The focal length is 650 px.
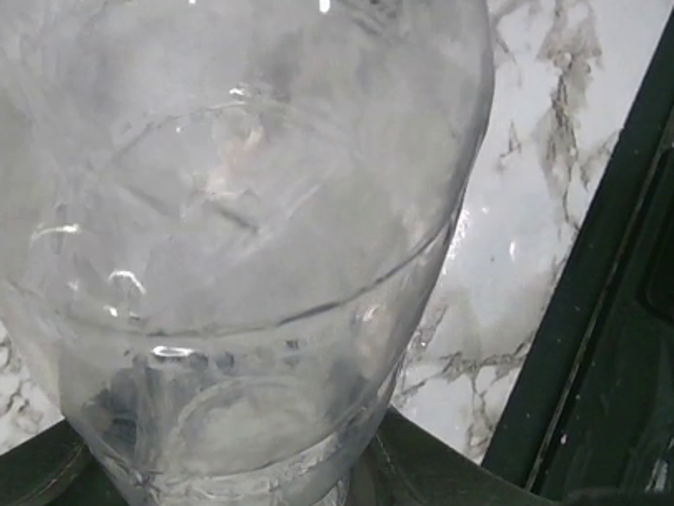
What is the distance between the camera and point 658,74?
0.46 meters

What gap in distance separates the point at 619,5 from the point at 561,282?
20.2 centimetres

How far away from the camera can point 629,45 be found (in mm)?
460

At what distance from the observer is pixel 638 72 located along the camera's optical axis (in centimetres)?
45.6

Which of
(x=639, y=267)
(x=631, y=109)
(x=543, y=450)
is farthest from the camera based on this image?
(x=631, y=109)

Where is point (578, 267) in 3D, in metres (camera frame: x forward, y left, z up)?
(0.409, -0.145, -0.009)

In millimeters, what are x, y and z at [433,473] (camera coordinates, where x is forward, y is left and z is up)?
(84, -12, -29)

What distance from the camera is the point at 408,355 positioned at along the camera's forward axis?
14.37 inches

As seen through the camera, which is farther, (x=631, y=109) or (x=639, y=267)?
(x=631, y=109)

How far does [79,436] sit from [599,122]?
0.41 m

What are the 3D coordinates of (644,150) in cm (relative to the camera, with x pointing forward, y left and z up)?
(44.4, -19.7, 6.5)

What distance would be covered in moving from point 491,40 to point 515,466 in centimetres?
26.3

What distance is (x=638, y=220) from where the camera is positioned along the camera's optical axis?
1.406 feet

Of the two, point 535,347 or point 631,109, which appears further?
point 631,109

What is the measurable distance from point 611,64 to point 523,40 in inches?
2.46

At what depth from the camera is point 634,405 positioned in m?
0.39

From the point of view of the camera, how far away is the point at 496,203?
0.40 meters

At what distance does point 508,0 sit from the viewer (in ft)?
1.46

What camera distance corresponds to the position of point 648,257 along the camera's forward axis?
421 millimetres

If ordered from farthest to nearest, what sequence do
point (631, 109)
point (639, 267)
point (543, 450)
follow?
point (631, 109)
point (639, 267)
point (543, 450)

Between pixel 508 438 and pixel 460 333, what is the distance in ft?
0.21

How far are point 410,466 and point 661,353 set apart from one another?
0.37 meters

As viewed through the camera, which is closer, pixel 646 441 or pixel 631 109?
pixel 646 441
